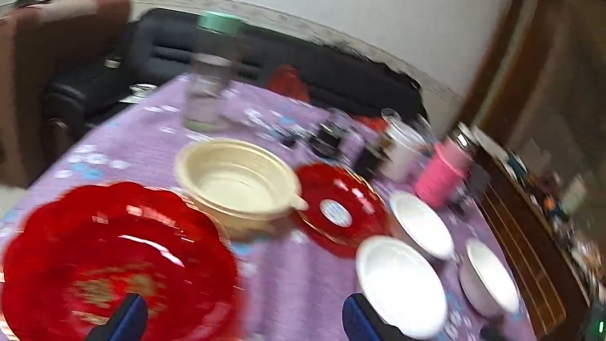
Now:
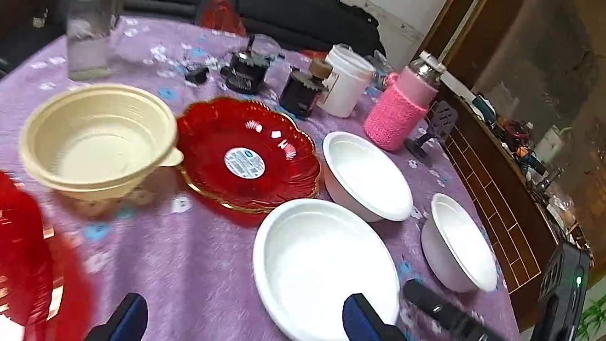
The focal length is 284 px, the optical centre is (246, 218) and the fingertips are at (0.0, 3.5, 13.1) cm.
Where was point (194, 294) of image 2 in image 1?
[313, 298]
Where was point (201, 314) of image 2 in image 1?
[318, 312]
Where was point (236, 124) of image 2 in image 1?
[328, 183]
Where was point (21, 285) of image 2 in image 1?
[186, 282]
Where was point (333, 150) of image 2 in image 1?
[399, 206]
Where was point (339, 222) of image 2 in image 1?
[408, 257]
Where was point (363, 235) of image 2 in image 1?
[424, 268]
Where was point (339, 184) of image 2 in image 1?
[403, 230]
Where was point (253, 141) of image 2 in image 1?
[340, 197]
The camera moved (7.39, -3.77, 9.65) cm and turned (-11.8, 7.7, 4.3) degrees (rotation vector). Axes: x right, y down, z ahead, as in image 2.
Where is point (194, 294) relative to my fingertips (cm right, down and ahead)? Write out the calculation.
In image 1: (313, 298)
Lens distortion: too large to triangulate
Depth ≈ 20.6 cm
Right of the camera ≈ -3.9 cm
Down from the camera ≈ 5.7 cm
From the fingertips = (right, down, depth) - fingertips = (-3.9, 5.7, 20.6) - (0.0, 3.5, 13.1) = (-3.9, 2.2, 7.5) cm
Between the fingers? no
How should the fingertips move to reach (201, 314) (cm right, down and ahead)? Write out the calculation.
In image 1: (318, 312)
Lens distortion: too large to triangulate
Depth ≈ 19.9 cm
Right of the camera ≈ -3.3 cm
Down from the camera ≈ 7.0 cm
From the fingertips = (right, down, depth) - fingertips = (-3.3, 7.0, 19.9) - (0.0, 3.5, 13.1) = (-3.3, 3.5, 6.8) cm
Between the fingers? no
